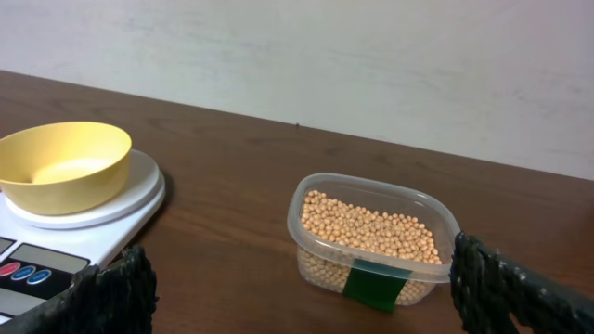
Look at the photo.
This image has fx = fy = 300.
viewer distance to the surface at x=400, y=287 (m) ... 0.25
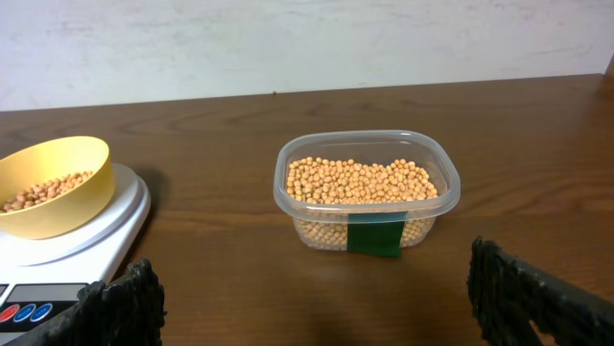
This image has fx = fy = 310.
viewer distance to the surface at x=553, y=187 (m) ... 0.35
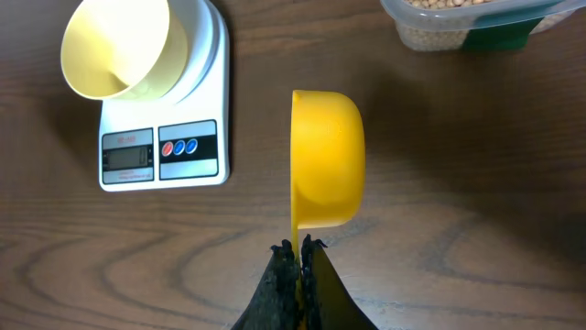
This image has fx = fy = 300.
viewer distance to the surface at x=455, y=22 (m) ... 0.20
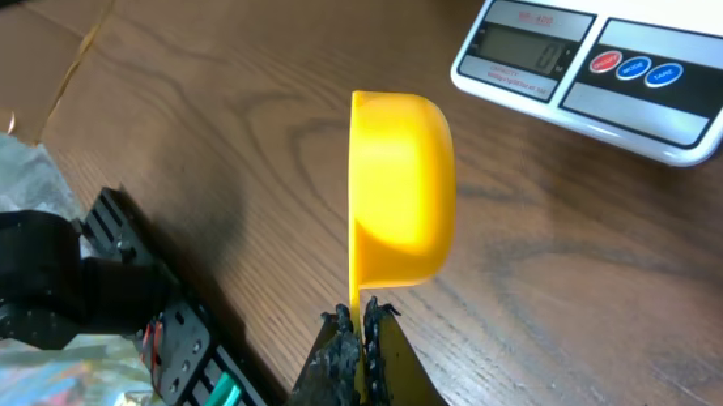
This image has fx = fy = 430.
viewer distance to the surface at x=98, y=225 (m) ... 0.48
